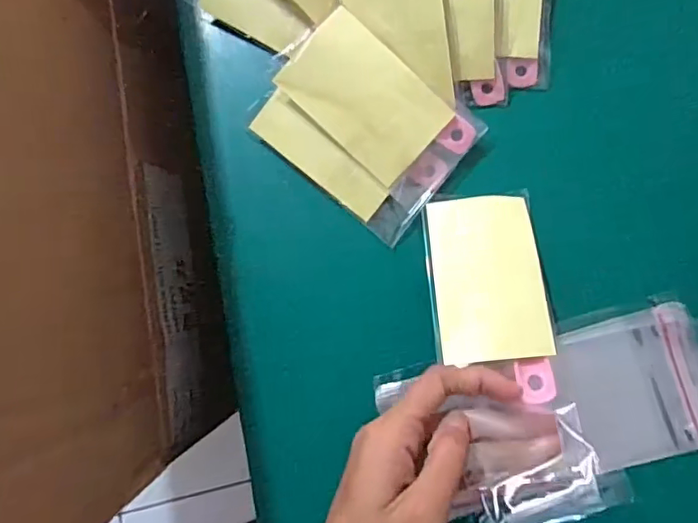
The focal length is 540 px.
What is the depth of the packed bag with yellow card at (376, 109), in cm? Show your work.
Endpoints: (305, 42), (423, 151)
Actual size: about 9.6 cm
Size in the image = sqrt((423 - 305)^2 + (151 - 42)^2) = 161 px
Distance = focal length * actual size / size in the image = 540 * 9.6 / 161 = 32.2 cm
